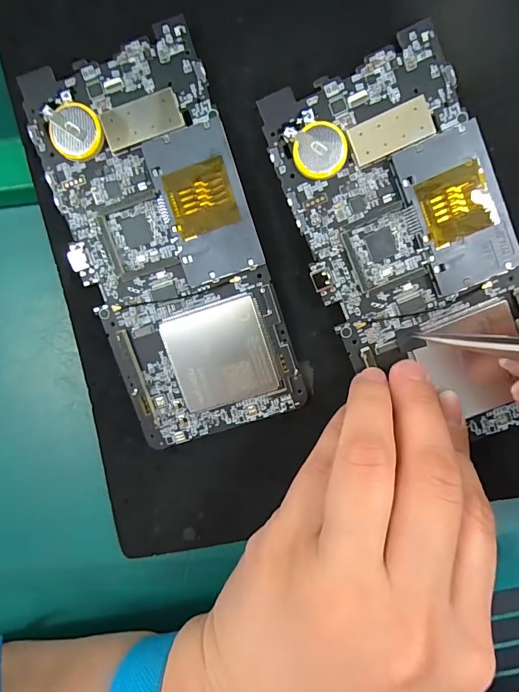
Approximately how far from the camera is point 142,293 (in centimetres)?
16.1

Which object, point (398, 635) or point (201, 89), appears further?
point (201, 89)

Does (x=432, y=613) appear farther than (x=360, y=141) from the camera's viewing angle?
No

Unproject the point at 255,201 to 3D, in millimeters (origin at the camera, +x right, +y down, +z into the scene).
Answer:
(-1, -58, 158)

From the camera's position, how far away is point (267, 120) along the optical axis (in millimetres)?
149

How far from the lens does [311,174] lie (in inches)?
5.91

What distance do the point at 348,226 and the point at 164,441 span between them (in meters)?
0.119

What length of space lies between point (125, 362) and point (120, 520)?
7.4 centimetres

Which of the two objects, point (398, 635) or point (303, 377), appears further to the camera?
point (303, 377)

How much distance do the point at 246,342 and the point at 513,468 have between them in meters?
0.126

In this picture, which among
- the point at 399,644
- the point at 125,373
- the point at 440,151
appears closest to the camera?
the point at 399,644

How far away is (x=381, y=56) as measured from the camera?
14.3 cm

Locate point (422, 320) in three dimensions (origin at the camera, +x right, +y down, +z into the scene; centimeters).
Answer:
(6.6, -1.0, 15.7)

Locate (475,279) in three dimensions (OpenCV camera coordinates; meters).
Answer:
(0.083, -0.025, 0.150)

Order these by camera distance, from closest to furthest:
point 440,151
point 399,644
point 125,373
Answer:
point 399,644
point 440,151
point 125,373

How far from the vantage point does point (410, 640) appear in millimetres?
99

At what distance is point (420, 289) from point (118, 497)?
0.159m

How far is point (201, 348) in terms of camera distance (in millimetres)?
162

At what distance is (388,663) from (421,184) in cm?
15.0

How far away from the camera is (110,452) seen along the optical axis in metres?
0.176

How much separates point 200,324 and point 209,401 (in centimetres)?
3.3

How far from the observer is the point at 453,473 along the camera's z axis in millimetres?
116

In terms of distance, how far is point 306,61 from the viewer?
14.9 centimetres
